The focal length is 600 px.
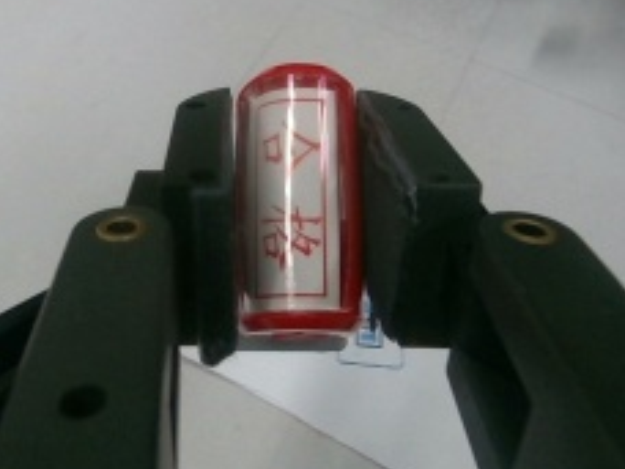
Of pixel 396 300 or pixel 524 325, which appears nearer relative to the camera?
pixel 524 325

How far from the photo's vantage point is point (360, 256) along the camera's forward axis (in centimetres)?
10.4

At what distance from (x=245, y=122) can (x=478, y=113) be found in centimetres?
20.1

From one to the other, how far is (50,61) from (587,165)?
25.5 centimetres

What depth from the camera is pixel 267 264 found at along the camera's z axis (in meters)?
0.100

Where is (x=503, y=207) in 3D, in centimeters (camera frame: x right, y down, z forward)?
(7.9, -1.2, 26.0)

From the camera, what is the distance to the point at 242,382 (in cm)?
21.5

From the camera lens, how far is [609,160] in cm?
27.8

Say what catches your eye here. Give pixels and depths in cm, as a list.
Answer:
- stamp [297, 198]: 10.1 cm

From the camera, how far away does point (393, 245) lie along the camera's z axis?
91 millimetres

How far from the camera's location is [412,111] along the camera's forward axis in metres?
0.106

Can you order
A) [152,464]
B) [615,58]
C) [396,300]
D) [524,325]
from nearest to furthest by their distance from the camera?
1. [152,464]
2. [524,325]
3. [396,300]
4. [615,58]

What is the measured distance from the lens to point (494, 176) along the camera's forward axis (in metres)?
0.267

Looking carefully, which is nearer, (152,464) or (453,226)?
(152,464)

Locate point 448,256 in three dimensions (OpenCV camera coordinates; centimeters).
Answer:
(1.9, 0.3, 8.8)

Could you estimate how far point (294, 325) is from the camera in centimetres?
9.9

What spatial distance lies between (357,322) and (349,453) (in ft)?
0.396

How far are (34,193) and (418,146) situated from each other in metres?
0.201
